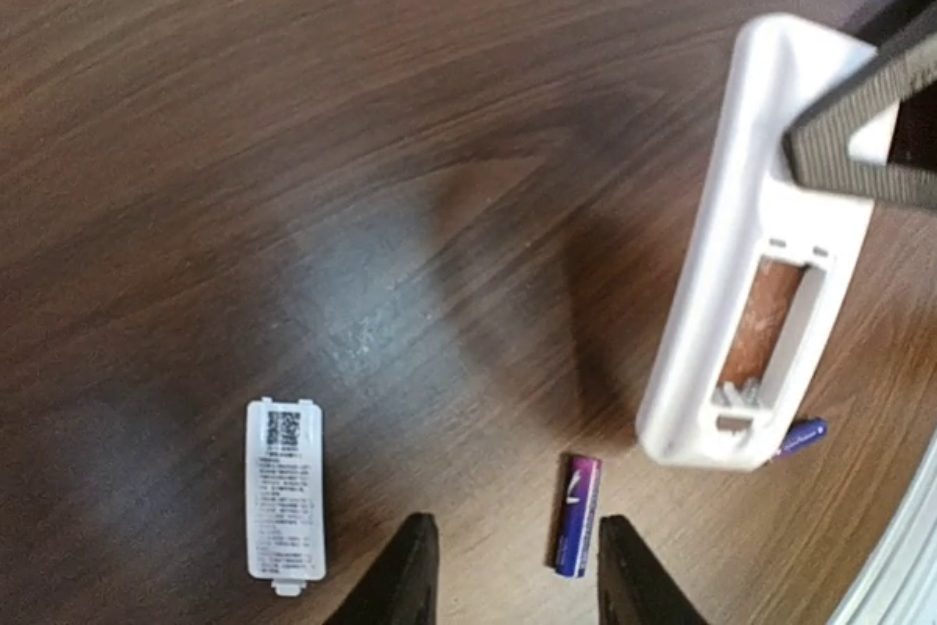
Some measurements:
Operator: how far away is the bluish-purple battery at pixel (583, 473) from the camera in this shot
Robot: Roughly 17.2 cm.
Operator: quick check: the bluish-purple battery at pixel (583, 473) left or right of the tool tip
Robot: Right.
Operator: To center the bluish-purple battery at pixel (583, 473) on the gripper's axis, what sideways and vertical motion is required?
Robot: 2.3 cm right / 5.0 cm down.
